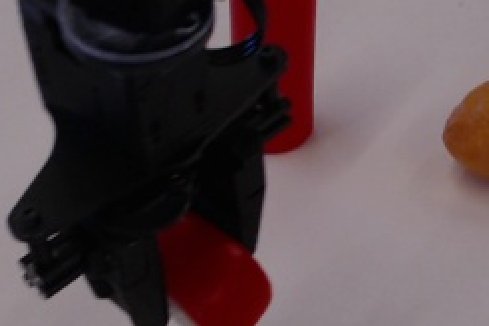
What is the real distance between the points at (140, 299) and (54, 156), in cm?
5.0
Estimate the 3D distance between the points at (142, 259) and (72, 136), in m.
0.04
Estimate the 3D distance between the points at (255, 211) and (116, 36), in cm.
9.5
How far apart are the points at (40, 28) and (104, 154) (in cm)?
3.8
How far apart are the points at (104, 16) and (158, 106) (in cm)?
2.9
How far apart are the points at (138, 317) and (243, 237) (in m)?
0.04
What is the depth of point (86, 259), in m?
0.35
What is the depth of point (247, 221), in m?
0.39
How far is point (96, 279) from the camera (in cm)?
38.0
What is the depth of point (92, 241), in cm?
34.4
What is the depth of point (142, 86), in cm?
31.2
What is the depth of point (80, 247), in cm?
34.4
